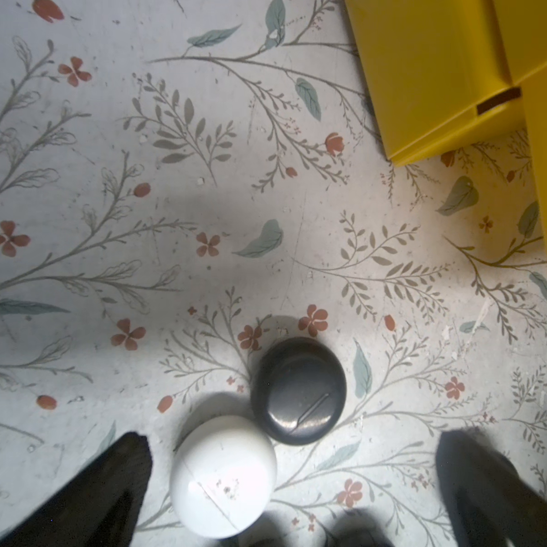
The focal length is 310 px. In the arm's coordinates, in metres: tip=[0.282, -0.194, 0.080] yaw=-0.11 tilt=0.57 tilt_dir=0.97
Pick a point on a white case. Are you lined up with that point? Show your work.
White case: pixel (221, 476)
Where the gripper would land: (259, 392)
Gap right in the image ~ -0.017 m
Gap up in the image ~ -0.032 m
Image right, in the arm's axes = (cos(yaw), sin(yaw)) = (cos(-0.11), sin(-0.11)) = (0.994, -0.110)
Image up, in the arm's axes = (-sin(yaw), cos(yaw)) = (0.110, 0.994)
Move = gap right * image right + gap up * image up = -0.017 * (0.994, -0.110) + (-0.032) * (0.110, 0.994) = (-0.020, -0.030) m
Target = tip + move = (0.282, -0.194) + (-0.020, -0.030) = (0.262, -0.224) m
Length of the move = sqrt((-0.020)**2 + (-0.030)**2) = 0.036 m
Lined up (within 0.02 m)? 0.036 >= 0.02, so no
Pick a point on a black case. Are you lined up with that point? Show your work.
Black case: pixel (298, 390)
Where the gripper would land: (259, 392)
Gap right in the image ~ 0.019 m
Gap up in the image ~ 0.000 m
Image right, in the arm's axes = (cos(yaw), sin(yaw)) = (cos(-0.11), sin(-0.11)) = (0.994, -0.110)
Image up, in the arm's axes = (-sin(yaw), cos(yaw)) = (0.110, 0.994)
Move = gap right * image right + gap up * image up = 0.019 * (0.994, -0.110) + 0.000 * (0.110, 0.994) = (0.019, -0.002) m
Target = tip + move = (0.282, -0.194) + (0.019, -0.002) = (0.301, -0.196) m
Length of the move = sqrt(0.019**2 + (-0.002)**2) = 0.019 m
Lined up (within 0.02 m)? 0.019 < 0.02, so yes
